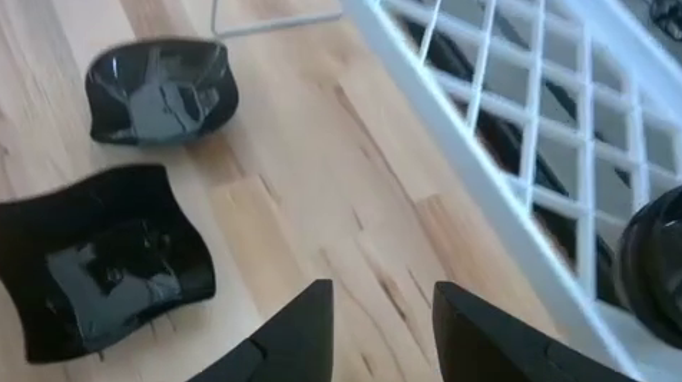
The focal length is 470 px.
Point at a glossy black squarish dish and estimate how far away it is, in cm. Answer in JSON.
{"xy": [96, 246], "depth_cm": 25.5}
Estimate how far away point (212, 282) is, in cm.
23.4
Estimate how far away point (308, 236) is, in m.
0.298
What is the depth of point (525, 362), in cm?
6.7
